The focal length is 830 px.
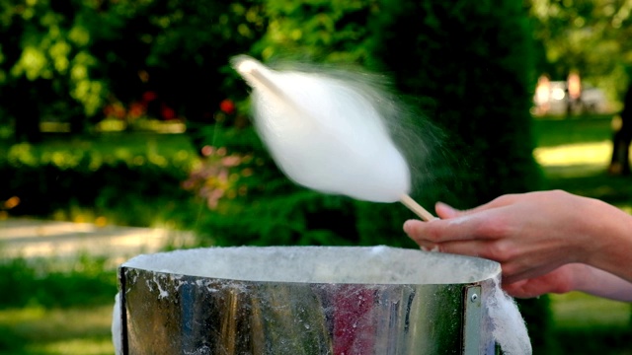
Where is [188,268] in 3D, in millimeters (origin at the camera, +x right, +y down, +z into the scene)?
(-229, 164, 1485)

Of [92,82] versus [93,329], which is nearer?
[93,329]

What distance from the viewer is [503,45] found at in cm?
354

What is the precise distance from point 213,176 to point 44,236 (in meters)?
3.05

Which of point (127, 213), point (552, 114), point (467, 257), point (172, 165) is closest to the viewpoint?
point (467, 257)

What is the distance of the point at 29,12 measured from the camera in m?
9.16

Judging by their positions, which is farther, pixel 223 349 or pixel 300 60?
pixel 300 60

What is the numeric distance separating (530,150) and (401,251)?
6.96 feet

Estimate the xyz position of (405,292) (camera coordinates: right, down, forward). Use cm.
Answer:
(12, 16, 113)

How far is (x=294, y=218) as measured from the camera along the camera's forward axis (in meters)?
4.77

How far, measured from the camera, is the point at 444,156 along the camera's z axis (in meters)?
2.22

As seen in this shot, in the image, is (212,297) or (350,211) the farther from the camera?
(350,211)

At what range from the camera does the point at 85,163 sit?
466 inches

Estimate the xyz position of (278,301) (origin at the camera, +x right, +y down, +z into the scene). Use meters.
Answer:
(-0.05, 0.17, 1.12)

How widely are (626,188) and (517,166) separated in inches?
393

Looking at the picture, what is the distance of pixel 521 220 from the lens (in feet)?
4.74

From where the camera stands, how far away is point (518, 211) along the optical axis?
1451 mm

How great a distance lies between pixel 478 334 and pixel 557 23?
30.1ft

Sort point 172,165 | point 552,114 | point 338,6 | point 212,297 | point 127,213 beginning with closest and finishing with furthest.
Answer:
point 212,297 < point 338,6 < point 127,213 < point 172,165 < point 552,114

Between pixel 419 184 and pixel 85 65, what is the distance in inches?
314

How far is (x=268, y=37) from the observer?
5.31 metres

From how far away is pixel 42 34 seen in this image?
372 inches

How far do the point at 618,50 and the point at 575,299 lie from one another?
9541 mm
